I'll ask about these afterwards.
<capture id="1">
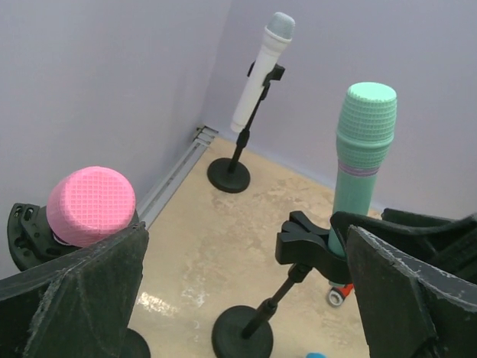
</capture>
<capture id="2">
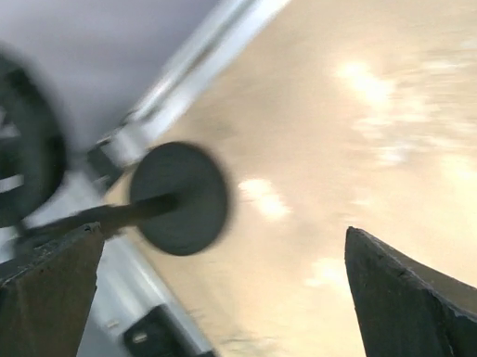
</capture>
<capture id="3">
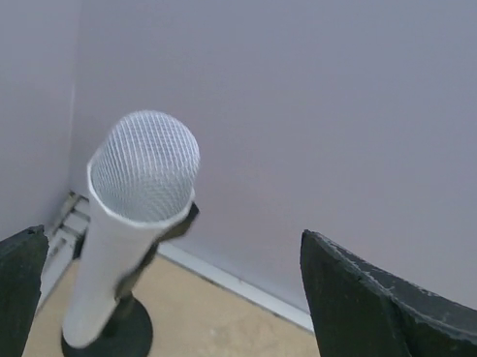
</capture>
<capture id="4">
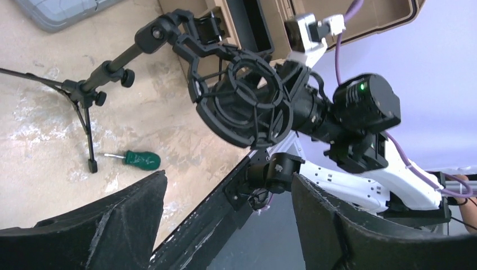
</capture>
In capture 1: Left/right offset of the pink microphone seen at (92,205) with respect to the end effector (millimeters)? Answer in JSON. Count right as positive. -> {"right_mm": -77}
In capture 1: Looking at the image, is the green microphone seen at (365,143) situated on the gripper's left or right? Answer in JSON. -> {"answer": "right"}
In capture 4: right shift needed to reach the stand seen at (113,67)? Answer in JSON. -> {"answer": false}
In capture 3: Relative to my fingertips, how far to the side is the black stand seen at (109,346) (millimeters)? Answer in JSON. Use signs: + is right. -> {"right_mm": -95}
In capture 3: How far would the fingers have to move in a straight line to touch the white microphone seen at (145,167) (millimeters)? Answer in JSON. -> {"answer_mm": 35}
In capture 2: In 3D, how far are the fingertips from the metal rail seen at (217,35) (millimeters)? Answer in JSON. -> {"answer_mm": 269}
